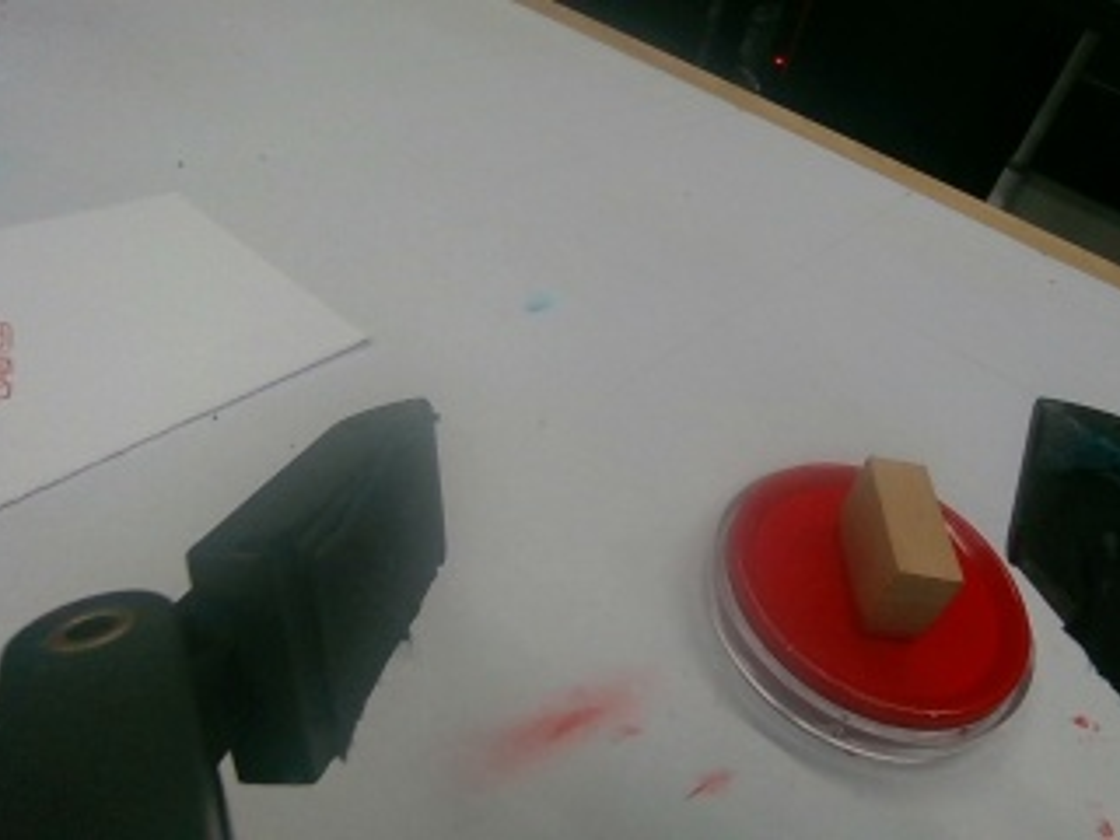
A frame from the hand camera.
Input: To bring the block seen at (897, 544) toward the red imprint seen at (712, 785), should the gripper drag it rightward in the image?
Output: no
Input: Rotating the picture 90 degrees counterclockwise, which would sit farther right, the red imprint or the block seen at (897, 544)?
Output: the red imprint
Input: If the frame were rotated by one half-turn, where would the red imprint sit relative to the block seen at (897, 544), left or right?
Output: right
